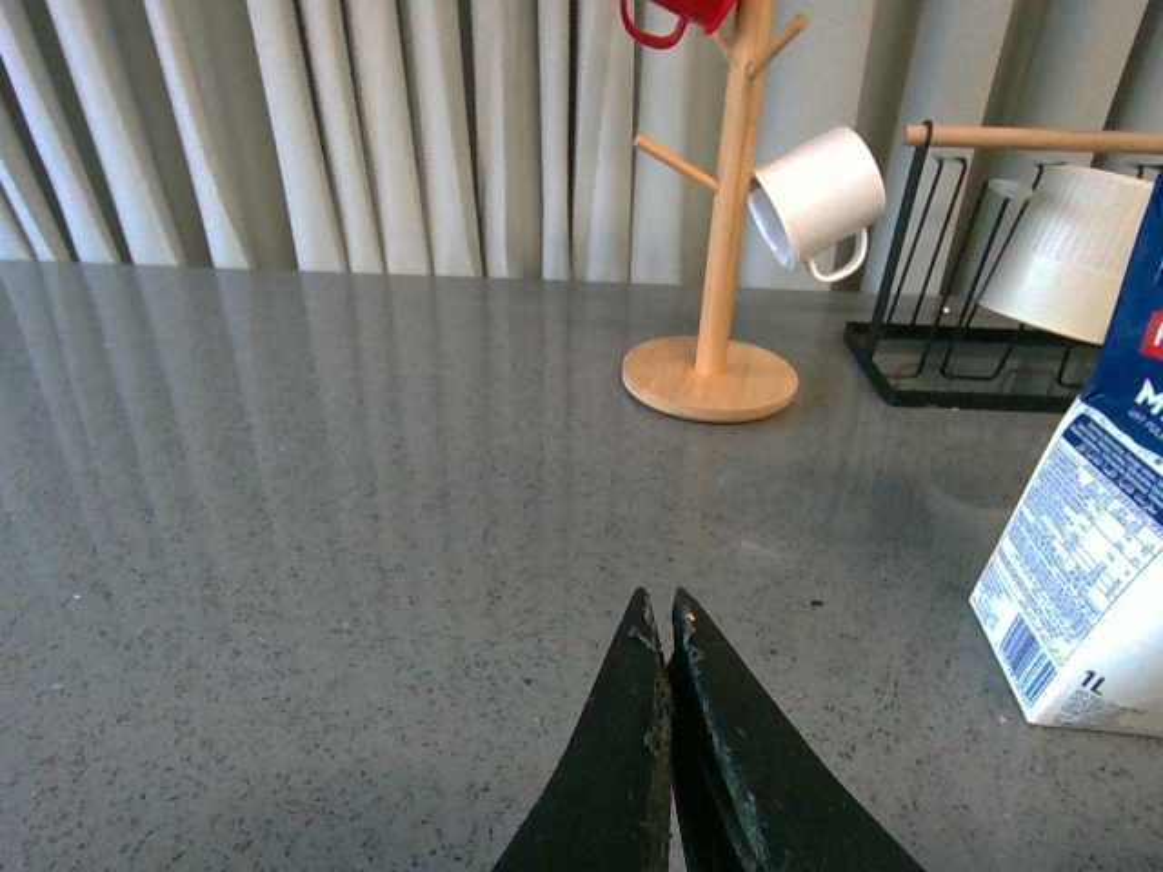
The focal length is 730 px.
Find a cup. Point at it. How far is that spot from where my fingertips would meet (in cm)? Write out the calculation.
Where the fingertips would meet: at (645, 599), depth ≈ 10.2 cm
Cup: at (818, 198), depth ≈ 43.1 cm
Ahead = object depth − fingertip depth = 43.1 − 10.2 = 32.9 cm
Right of the fingertips ≈ 13.3 cm
Down from the fingertips ≈ -16.9 cm
Distance = √(ahead² + right² + down²) = √(32.9² + 13.3² + (-16.9)²) = 39.3 cm
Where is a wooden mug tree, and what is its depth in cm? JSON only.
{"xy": [709, 376], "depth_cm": 50.6}
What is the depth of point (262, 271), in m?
0.710
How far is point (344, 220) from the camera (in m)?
0.692
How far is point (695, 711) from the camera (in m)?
0.075
